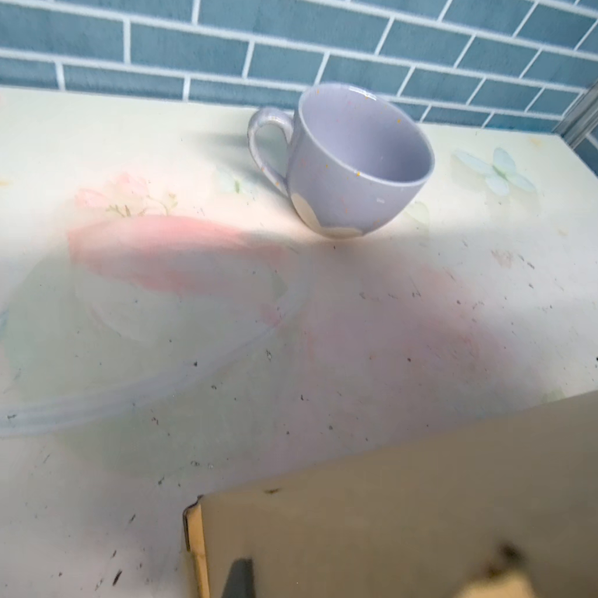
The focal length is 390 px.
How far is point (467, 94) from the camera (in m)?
0.557
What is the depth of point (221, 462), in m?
0.233
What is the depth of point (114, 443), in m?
0.222
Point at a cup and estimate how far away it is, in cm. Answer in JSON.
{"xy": [361, 153], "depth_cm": 36.8}
